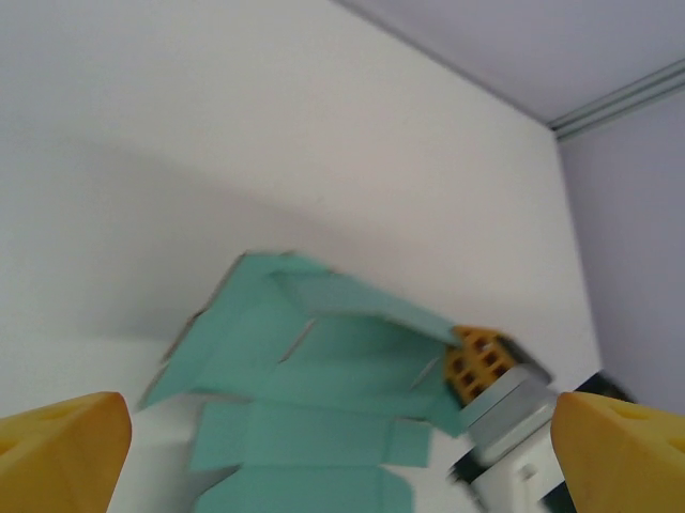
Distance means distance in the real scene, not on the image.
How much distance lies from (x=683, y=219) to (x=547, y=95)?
10.56 inches

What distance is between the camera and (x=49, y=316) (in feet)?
0.75

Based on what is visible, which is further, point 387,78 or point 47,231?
point 387,78

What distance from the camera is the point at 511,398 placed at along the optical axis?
0.572ft

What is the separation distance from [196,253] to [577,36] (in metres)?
0.57

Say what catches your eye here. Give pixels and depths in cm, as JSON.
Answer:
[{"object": "sheet", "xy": [321, 374], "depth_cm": 28.0}]

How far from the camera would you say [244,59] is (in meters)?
0.35

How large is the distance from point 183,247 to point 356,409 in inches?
6.66

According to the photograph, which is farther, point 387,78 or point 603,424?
point 387,78

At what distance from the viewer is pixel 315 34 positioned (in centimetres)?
41.2

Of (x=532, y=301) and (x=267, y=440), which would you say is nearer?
(x=267, y=440)

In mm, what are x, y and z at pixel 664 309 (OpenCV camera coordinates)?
(466, 76, 594)

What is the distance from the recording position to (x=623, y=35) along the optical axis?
551 millimetres

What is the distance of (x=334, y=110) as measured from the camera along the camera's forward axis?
1.323ft

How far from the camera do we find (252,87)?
0.35 m

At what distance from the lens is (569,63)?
59.7 centimetres

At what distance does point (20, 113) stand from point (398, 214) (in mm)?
311

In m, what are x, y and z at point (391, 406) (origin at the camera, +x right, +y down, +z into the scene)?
(0.039, 0.113, 0.314)
